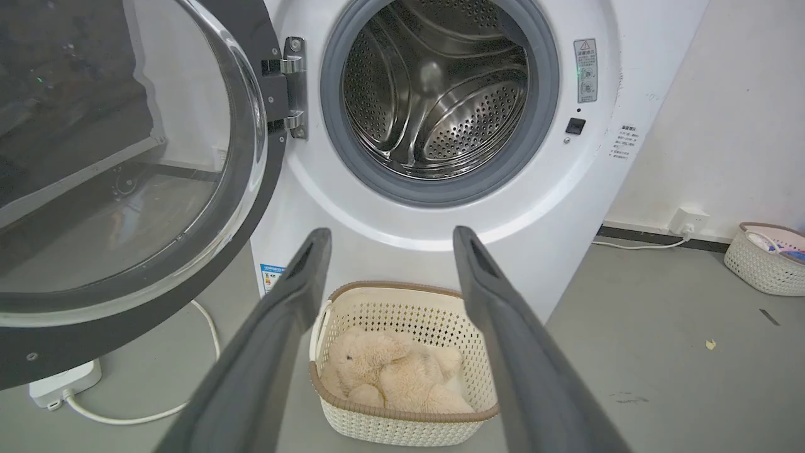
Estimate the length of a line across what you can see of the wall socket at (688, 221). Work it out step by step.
Actual size ~ 12.3 cm
Opposite edges: (670, 221), (707, 221)
Apparent size = 707 - 670 = 37 px
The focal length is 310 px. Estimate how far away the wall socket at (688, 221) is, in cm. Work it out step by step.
Depth = focal length * actual size / apparent size = 310 * 12.3 / 37 = 103.1 cm
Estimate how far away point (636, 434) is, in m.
0.551
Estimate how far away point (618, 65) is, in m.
0.391
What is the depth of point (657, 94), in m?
0.396
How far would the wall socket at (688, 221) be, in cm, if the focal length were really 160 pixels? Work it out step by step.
Depth = focal length * actual size / apparent size = 160 * 12.3 / 37 = 53.2 cm
